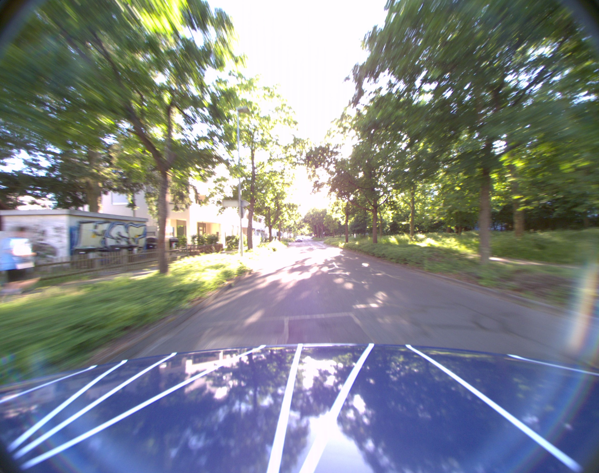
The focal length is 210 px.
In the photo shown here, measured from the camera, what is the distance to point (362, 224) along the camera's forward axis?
1584 inches

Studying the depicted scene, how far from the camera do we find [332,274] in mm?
8683

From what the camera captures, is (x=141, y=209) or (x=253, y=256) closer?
(x=253, y=256)

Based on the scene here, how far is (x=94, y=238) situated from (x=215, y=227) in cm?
2423

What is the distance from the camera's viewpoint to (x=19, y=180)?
13.4m

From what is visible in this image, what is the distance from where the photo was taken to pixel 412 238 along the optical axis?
23172 millimetres

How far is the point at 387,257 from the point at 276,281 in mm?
6875

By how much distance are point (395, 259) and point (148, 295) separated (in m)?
10.1

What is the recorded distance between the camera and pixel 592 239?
1045 cm

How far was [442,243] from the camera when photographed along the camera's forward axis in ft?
53.4

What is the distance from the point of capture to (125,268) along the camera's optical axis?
921 cm

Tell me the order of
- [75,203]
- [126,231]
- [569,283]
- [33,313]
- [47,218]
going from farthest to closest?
[75,203] → [126,231] → [47,218] → [569,283] → [33,313]

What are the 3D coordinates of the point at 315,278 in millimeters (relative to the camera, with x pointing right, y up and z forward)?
(577, -1526, 8190)

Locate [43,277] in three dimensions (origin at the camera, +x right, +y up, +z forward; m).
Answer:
(-7.69, -1.17, 6.29)

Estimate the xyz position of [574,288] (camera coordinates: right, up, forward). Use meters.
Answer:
(5.55, -1.00, 4.27)

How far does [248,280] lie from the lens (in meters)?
8.50

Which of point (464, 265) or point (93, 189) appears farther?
point (93, 189)

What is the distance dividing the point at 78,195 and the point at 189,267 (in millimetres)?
16850

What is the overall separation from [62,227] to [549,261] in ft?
69.3

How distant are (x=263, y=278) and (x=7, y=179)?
17277 mm

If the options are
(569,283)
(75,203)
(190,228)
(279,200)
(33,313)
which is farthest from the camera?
(279,200)

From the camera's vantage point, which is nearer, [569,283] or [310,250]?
[569,283]

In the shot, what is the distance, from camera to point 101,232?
11.2 m
